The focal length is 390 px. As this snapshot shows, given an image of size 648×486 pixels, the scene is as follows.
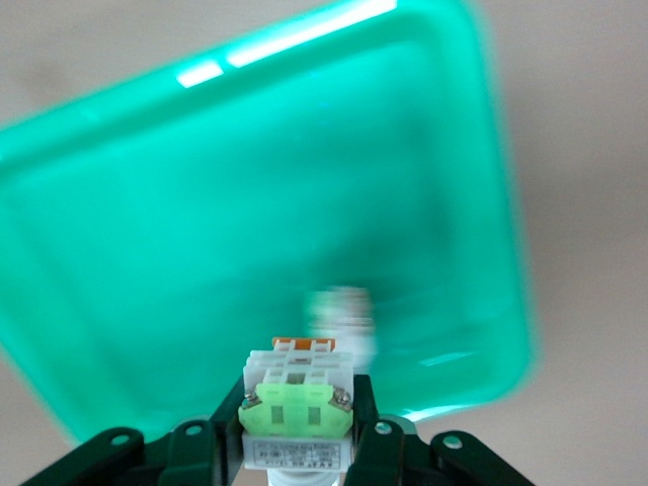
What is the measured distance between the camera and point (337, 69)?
0.710 ft

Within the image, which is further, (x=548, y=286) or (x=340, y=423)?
(x=548, y=286)

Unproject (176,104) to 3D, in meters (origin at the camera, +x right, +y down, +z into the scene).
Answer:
(-0.085, -0.081, 0.222)

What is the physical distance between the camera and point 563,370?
11.85 inches

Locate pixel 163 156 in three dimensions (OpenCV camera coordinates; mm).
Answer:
(-99, -55, 236)

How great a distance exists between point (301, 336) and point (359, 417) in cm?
16.6

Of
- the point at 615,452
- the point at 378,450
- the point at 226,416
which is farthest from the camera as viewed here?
the point at 615,452

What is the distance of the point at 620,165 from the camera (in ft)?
0.780

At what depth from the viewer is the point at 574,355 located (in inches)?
11.63

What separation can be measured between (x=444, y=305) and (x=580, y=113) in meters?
0.144

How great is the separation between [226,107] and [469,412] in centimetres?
29.2

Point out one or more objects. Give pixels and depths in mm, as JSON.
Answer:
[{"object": "green-block button", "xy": [295, 405], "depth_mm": 129}]

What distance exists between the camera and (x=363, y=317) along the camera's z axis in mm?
277

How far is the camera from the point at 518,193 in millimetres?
246

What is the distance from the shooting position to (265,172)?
0.788ft

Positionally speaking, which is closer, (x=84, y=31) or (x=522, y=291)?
(x=84, y=31)

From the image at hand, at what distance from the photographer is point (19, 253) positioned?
0.837 feet

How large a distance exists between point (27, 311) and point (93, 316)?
3.9cm
